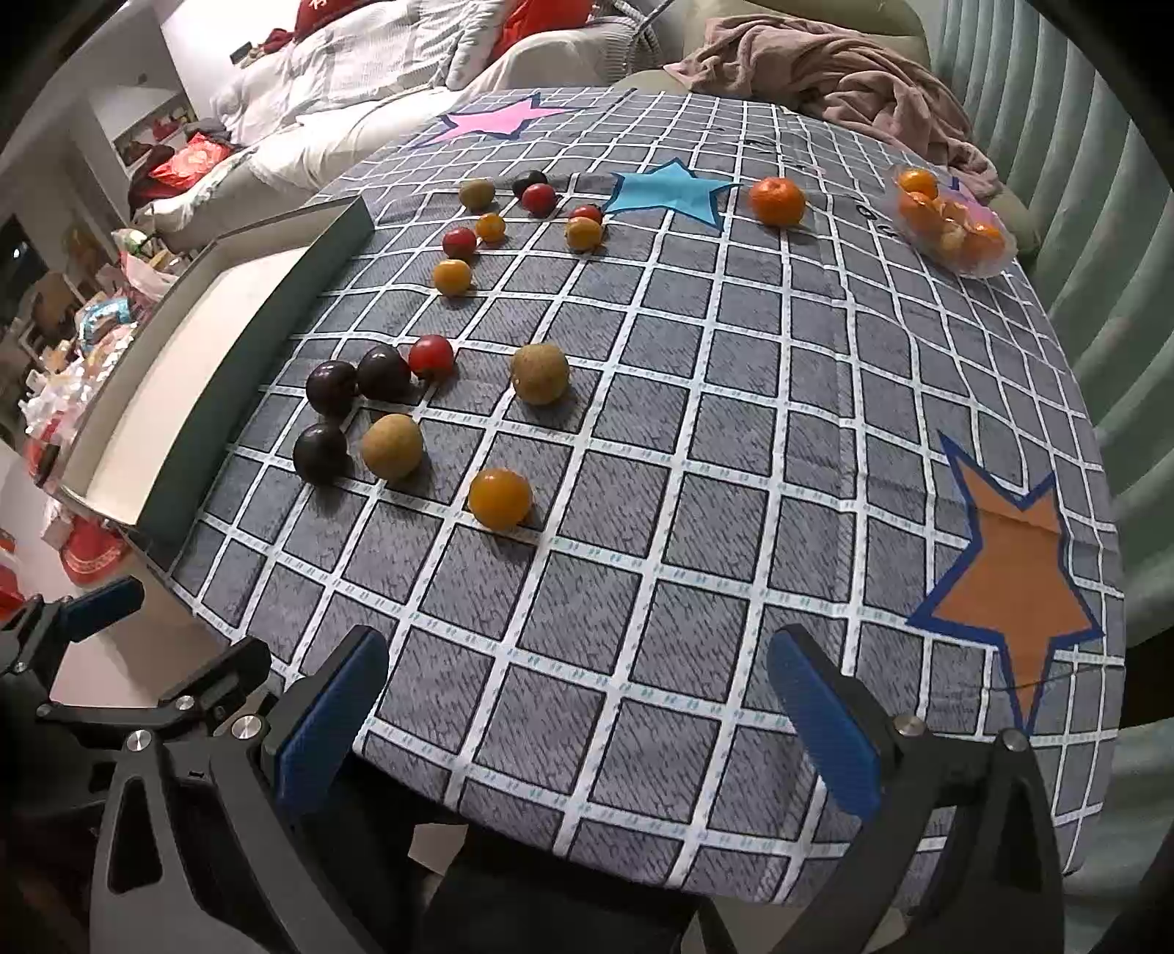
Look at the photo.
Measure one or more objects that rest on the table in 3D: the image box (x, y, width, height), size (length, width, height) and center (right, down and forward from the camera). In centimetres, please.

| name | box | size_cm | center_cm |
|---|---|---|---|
| yellow cherry tomato | [468, 468, 64, 63] | [2.2, 1.8, 1.8] | [-3.1, 1.0, 16.0] |
| brown round fruit | [360, 414, 63, 68] | [2.3, 2.2, 2.2] | [-7.8, -1.1, 17.3] |
| dark purple round fruit | [293, 423, 56, 61] | [2.5, 2.3, 1.9] | [-11.8, -1.0, 17.8] |
| brown round fruit | [511, 343, 58, 62] | [2.3, 2.0, 2.0] | [-1.9, -4.0, 18.6] |
| red cherry tomato | [408, 335, 46, 45] | [1.9, 1.8, 1.7] | [-7.2, -5.5, 20.0] |

